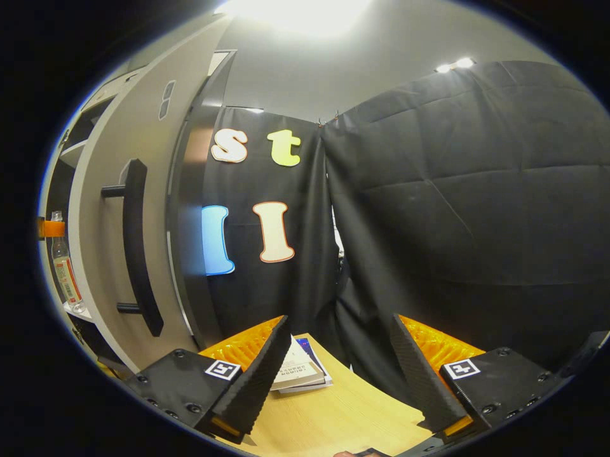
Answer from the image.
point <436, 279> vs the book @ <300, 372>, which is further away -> Point <436, 279>
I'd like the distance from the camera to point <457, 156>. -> 46.0 centimetres
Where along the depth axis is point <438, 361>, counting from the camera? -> 6.3 centimetres
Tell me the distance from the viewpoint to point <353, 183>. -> 87.1 centimetres
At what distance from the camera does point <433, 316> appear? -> 52.4 centimetres
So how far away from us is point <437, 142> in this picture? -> 51.6 centimetres
